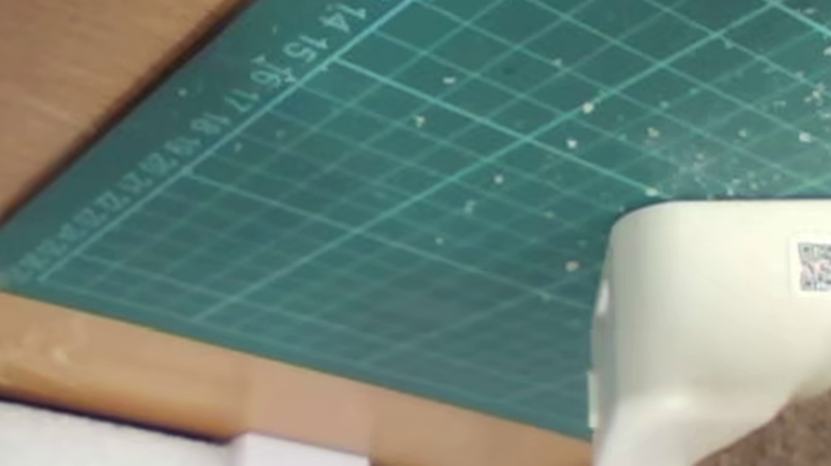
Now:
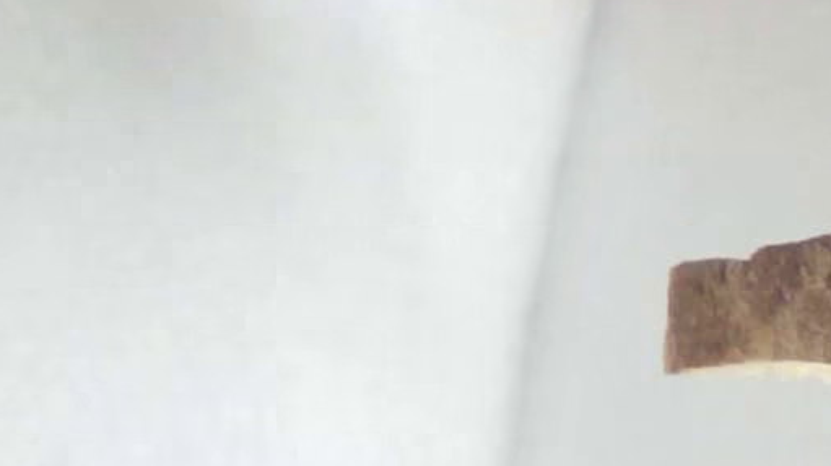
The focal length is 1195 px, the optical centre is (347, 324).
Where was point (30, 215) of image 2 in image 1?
out of view
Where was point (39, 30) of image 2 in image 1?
out of view
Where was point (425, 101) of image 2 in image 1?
out of view
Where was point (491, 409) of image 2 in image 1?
out of view
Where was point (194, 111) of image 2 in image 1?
out of view
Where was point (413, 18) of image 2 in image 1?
out of view
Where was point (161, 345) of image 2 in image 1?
out of view
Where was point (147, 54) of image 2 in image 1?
out of view
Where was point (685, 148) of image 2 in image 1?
out of view
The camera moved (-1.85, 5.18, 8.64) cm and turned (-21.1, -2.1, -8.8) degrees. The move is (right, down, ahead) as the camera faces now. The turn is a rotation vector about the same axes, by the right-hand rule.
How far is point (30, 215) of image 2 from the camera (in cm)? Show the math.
Match in image 1: out of view, so can't triangulate
Estimated depth ≈ 44.3 cm
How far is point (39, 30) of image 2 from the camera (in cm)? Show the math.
Match in image 1: out of view, so can't triangulate
Estimated depth ≈ 44.0 cm
